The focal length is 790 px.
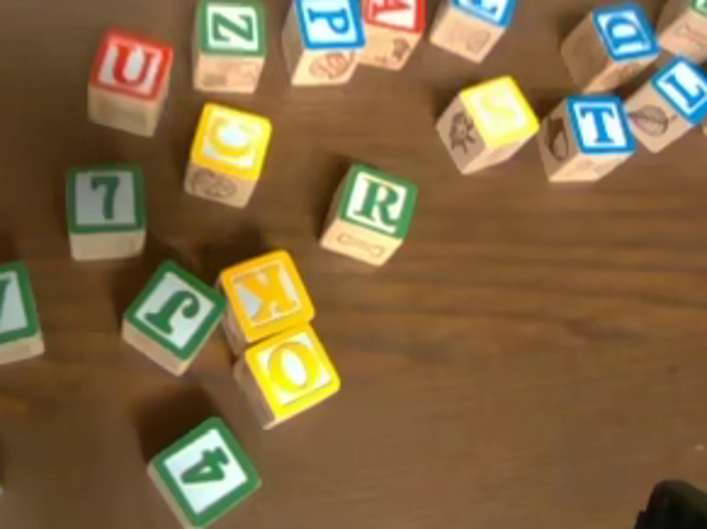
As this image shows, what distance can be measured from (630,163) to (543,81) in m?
0.061

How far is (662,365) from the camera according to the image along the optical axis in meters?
0.389

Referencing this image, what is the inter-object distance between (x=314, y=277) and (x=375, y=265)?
0.096 ft

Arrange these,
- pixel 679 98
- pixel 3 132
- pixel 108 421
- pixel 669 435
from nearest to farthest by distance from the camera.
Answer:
1. pixel 108 421
2. pixel 3 132
3. pixel 669 435
4. pixel 679 98

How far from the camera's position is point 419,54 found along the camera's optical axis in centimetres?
41.0

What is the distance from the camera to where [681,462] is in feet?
1.231

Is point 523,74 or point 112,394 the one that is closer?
point 112,394

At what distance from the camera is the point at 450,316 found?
0.365 m

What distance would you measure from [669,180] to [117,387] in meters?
0.296

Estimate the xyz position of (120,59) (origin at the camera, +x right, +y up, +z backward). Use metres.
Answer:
(-0.100, 0.088, -0.326)

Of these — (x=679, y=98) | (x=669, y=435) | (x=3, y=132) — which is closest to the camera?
(x=3, y=132)

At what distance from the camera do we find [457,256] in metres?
0.377

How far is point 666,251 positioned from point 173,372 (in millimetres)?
251

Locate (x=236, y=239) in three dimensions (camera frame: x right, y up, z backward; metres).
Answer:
(-0.052, 0.011, -0.347)

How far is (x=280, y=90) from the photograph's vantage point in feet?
1.243

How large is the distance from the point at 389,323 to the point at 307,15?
0.145 metres

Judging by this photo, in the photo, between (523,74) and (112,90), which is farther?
(523,74)

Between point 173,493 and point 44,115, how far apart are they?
0.178m

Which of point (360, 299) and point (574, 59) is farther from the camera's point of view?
point (574, 59)

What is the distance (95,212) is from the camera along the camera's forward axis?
0.987 ft

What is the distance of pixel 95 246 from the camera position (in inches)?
12.27

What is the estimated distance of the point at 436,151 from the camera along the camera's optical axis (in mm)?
393

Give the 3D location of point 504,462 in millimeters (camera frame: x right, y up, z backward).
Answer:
(63, -84, -350)
